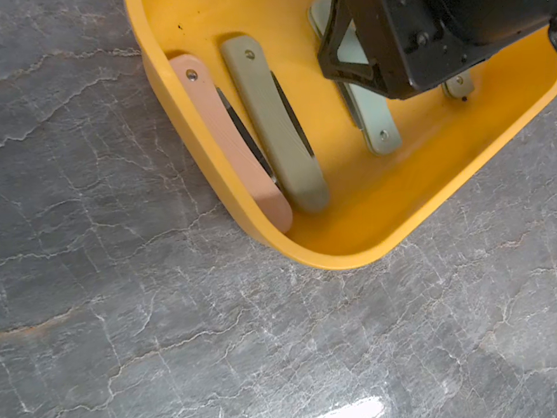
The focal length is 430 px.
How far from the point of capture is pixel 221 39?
238 mm

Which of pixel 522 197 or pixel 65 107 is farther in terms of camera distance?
pixel 522 197

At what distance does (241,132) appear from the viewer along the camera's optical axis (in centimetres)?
23.2

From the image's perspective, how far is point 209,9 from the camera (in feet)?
0.779

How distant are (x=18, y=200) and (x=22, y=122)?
33 millimetres

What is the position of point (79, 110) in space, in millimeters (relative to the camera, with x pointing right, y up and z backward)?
(-93, 43, -211)

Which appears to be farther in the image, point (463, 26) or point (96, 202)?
point (96, 202)

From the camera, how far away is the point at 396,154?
0.894ft

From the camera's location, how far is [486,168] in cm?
31.1

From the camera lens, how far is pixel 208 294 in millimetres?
224

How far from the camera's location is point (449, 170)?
0.710 ft

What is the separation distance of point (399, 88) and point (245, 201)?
77mm

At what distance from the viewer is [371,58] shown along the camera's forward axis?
18.3 centimetres

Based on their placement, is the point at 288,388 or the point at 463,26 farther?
the point at 288,388

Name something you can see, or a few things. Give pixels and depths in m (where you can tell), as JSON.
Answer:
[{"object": "pink knife", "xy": [232, 141]}, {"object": "pale knife", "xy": [376, 122], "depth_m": 0.267}, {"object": "olive knife", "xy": [276, 127], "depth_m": 0.235}]

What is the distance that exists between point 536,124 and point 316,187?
219 mm

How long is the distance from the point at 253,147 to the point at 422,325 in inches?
6.09

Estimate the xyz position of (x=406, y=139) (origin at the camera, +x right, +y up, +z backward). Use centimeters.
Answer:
(8.5, 4.3, -27.7)
